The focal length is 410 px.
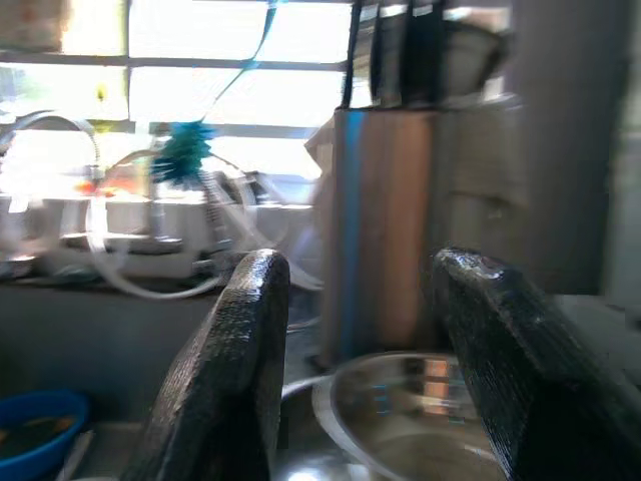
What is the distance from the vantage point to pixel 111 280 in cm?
58.3

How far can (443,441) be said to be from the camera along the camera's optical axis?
24.8 cm

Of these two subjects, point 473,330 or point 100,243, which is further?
point 100,243

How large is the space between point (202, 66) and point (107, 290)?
1.267 ft

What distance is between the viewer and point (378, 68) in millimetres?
385

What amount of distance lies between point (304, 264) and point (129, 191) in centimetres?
30.8

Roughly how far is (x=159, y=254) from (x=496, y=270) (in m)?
0.598

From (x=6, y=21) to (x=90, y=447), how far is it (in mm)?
683

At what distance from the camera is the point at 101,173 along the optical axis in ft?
2.018

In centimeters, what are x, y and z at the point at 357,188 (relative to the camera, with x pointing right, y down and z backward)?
(3.3, -3.6, -33.5)

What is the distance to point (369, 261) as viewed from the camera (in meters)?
0.339

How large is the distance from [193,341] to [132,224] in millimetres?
641

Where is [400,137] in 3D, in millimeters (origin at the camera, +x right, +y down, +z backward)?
(67, -77, -326)

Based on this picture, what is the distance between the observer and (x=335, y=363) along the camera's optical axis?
35.3cm

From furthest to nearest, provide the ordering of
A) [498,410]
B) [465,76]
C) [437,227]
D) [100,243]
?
[100,243] → [465,76] → [437,227] → [498,410]

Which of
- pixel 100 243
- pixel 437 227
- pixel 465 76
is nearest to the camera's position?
pixel 437 227

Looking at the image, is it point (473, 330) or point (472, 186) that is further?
point (472, 186)

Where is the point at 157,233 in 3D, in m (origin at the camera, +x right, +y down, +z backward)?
(-0.249, 0.004, -0.612)

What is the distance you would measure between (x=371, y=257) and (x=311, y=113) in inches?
15.04

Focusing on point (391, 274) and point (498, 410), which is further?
point (391, 274)

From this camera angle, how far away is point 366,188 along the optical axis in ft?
1.094

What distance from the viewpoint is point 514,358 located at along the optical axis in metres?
0.062

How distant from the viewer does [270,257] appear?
91 mm
